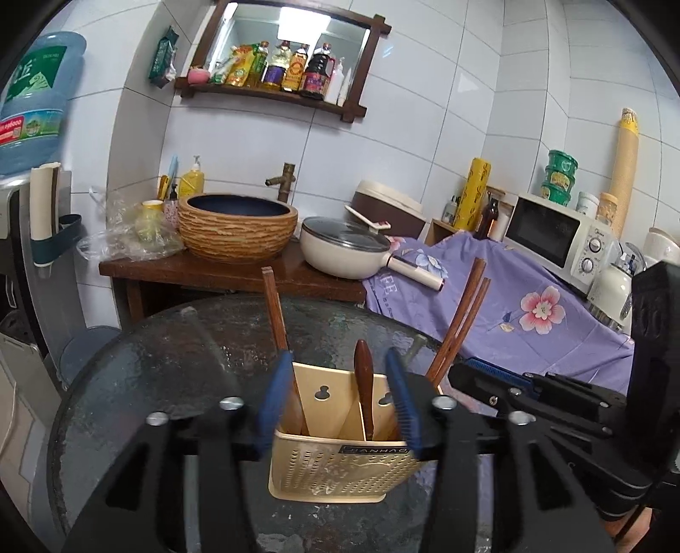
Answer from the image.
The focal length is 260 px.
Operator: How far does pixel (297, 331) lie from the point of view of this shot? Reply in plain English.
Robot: I'd estimate 0.508 m.
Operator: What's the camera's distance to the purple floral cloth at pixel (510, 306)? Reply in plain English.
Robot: The camera is 0.738 m from the purple floral cloth at pixel (510, 306).
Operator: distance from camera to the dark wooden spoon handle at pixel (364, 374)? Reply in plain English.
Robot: It's roughly 0.197 m from the lens.
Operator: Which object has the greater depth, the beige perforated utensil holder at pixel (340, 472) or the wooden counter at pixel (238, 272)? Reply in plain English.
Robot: The wooden counter is more distant.
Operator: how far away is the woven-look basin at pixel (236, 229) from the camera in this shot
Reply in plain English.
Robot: Somewhere near 0.608 m.
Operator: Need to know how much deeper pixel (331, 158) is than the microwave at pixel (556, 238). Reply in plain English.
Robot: 0.306 m farther.
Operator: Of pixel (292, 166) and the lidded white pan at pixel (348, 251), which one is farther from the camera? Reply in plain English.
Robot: Pixel (292, 166) is the more distant one.
